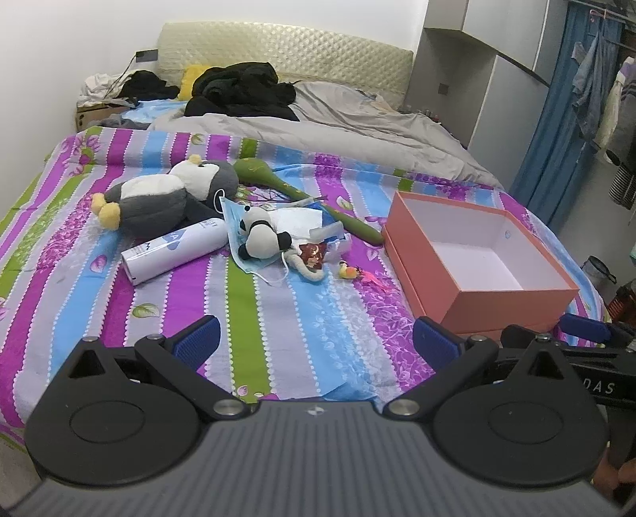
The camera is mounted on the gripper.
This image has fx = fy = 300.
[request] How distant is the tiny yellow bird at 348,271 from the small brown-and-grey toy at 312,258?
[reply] about 2.6 inches
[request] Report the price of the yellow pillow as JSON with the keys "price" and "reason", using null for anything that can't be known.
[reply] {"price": null, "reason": "The photo doesn't show what the pillow cost."}
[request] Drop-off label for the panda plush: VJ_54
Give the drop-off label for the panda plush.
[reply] VJ_54
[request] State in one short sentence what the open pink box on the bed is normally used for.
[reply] It is normally used for holding and storing things.
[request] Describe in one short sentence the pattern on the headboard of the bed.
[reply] The headboard has a quilted pattern.
